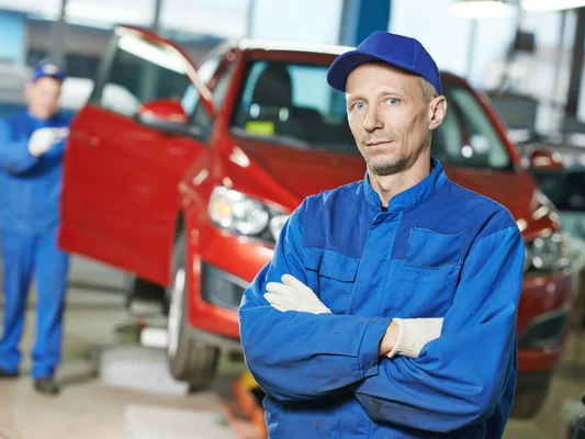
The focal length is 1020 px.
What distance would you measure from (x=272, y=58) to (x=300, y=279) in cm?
334

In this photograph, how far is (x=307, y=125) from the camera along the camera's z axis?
528 cm

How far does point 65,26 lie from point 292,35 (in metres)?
3.27

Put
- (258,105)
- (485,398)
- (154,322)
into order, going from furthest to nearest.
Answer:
(154,322)
(258,105)
(485,398)

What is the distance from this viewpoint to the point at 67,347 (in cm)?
660

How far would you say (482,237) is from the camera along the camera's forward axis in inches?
81.8

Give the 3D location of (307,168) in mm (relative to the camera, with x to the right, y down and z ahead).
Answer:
(70, -232, 4633)

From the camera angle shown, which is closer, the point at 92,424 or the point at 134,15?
the point at 92,424

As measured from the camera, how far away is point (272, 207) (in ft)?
14.5

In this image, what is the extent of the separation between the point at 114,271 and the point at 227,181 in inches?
237

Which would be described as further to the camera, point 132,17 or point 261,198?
point 132,17

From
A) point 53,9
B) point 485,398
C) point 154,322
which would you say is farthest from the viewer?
point 53,9

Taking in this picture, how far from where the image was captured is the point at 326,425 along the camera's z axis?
210 centimetres

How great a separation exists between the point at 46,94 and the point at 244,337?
3.81m

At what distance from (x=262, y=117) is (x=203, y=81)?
3.05 ft

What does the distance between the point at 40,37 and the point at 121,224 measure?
975cm

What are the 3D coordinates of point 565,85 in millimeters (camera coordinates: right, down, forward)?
(4322, -2126, 16156)

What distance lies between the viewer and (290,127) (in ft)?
17.2

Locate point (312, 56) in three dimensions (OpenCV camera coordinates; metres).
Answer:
(0.11, -0.88, 5.50)

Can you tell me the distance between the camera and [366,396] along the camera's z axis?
6.71ft

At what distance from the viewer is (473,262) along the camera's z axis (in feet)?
6.76

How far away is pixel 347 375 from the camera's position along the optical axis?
2.02 m

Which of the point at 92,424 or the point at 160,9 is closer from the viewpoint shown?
the point at 92,424
